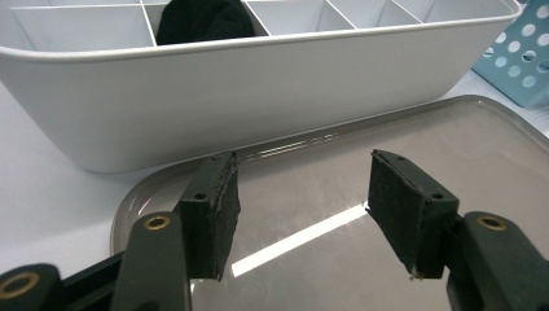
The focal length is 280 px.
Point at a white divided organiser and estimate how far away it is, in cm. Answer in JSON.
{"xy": [137, 105], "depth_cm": 11.6}
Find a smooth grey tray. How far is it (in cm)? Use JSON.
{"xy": [313, 261], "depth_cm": 13.9}
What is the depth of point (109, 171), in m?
0.15
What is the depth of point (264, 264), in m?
0.13
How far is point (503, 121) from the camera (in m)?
0.24
